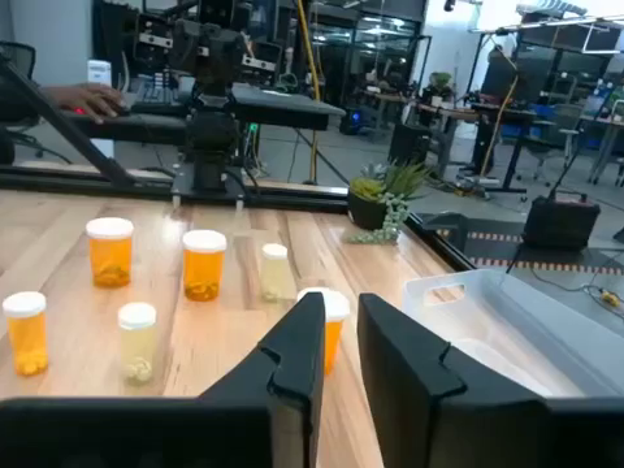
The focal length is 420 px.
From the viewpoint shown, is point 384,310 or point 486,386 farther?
point 384,310

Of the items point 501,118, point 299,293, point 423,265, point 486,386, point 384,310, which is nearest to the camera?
point 486,386

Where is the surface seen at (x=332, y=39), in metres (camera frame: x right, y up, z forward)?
(0.235, 2.282, 4.950)

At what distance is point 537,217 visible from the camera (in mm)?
3117

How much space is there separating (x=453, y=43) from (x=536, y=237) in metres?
2.924

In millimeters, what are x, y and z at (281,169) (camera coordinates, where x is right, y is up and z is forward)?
(-238, 499, 3276)

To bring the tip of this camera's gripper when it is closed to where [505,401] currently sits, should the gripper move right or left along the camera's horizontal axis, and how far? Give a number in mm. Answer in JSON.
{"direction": "right", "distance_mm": 17}

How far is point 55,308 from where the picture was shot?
0.402 meters

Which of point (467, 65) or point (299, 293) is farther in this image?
point (467, 65)

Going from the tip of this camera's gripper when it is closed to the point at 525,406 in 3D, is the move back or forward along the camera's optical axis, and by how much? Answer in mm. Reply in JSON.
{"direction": "back", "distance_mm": 69}

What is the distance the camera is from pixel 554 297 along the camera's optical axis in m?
2.552

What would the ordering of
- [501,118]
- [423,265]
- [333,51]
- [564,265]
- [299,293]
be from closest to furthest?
[299,293] < [423,265] < [564,265] < [501,118] < [333,51]

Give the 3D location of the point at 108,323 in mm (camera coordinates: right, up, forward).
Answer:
(-194, -85, 396)

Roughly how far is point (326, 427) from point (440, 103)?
4553 millimetres

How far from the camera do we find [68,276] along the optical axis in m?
0.460

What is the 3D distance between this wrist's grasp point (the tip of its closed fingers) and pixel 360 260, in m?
0.511

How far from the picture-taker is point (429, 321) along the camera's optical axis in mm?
466

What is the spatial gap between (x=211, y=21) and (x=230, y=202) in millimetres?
296

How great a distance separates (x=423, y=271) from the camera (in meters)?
0.618

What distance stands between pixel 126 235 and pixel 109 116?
764 millimetres

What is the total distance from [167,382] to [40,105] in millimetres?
537

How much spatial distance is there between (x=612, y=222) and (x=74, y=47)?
590.1 centimetres

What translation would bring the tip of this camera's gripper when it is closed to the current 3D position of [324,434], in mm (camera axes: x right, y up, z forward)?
(0, -131, 203)

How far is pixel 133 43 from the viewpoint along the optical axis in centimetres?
52.0

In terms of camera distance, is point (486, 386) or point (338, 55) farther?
point (338, 55)

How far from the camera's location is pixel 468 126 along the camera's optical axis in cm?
475.7

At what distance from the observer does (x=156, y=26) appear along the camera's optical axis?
0.517 m
